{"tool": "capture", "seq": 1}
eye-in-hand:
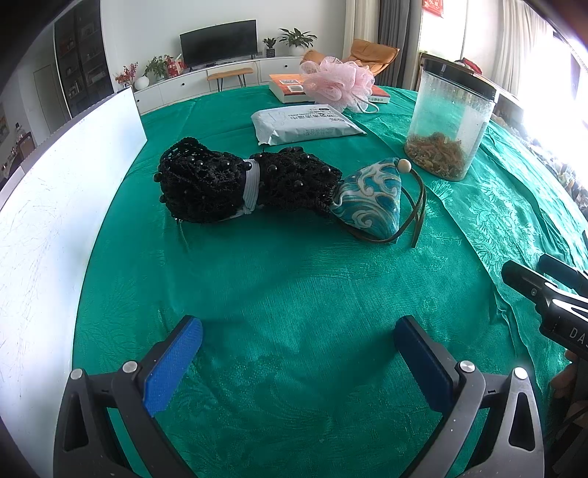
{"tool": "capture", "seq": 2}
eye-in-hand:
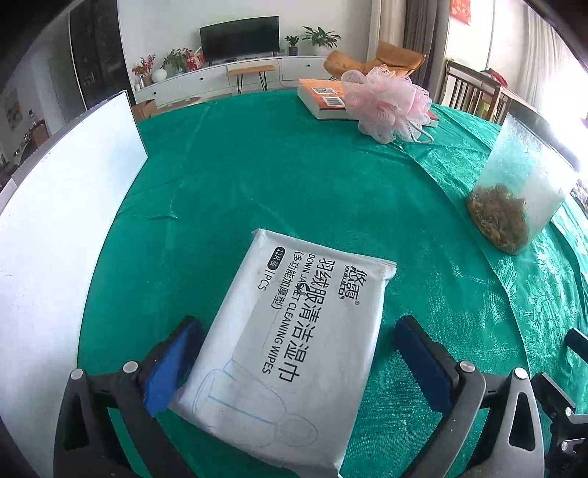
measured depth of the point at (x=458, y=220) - 15.9 centimeters
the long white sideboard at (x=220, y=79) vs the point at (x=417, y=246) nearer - the point at (x=417, y=246)
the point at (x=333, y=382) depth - 7.9 centimeters
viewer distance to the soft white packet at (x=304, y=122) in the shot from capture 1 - 22.5 centimeters
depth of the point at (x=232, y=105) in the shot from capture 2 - 31.7 centimeters
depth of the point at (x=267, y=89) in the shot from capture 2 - 207.0 centimeters
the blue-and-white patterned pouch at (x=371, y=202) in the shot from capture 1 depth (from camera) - 12.8 centimeters
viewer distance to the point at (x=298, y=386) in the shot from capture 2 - 7.8 centimeters
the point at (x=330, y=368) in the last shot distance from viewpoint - 8.2 centimeters
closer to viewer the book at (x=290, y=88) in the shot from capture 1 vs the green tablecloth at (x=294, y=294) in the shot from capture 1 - the green tablecloth
